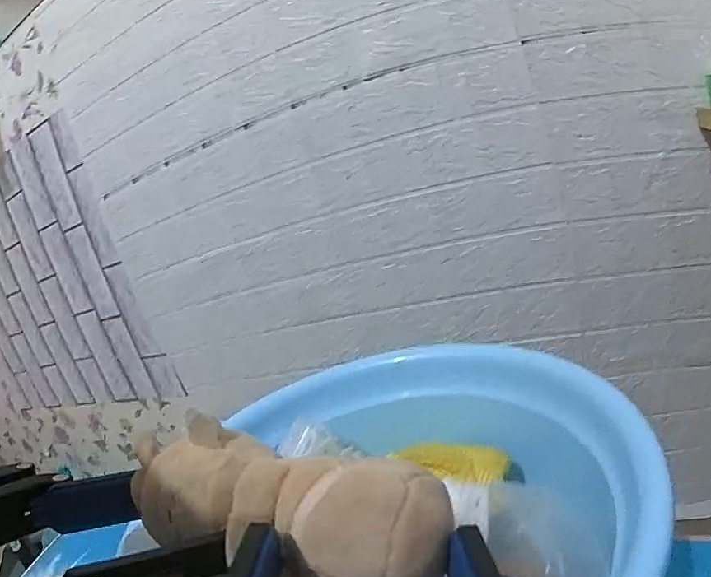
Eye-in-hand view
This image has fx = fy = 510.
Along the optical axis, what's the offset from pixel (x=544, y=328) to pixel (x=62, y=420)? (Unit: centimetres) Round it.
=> ~45cm
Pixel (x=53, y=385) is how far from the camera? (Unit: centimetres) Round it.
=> ~105cm
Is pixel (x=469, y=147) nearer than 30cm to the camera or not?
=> No
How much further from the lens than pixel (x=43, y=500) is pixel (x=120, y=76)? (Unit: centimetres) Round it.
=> ~55cm
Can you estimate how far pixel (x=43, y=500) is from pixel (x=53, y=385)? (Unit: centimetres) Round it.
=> ~111cm
